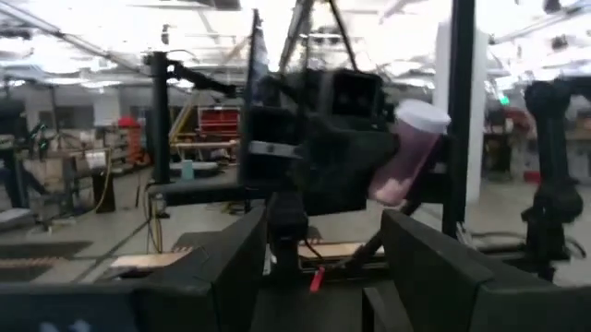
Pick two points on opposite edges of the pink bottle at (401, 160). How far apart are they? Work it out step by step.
True span: about 6.6 cm
Opposite edges: (382, 203), (428, 104)
Span in the image = sqrt((428 - 382)^2 + (203 - 104)^2) = 109 px
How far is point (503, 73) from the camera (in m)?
4.53
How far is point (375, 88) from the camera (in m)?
0.26
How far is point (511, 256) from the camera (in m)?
0.67
